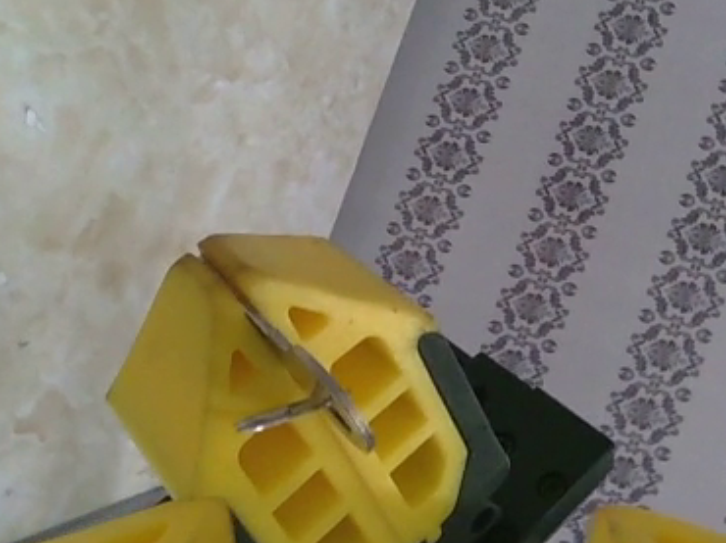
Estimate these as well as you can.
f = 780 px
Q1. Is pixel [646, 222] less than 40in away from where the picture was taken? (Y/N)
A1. Y

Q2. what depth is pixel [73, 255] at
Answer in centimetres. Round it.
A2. 39

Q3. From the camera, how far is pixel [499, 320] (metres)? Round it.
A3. 0.77

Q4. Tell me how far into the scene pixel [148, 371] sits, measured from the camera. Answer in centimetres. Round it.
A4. 13

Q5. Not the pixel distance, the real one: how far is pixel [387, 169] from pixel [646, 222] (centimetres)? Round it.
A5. 27

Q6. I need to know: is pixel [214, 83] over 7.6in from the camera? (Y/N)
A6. Y

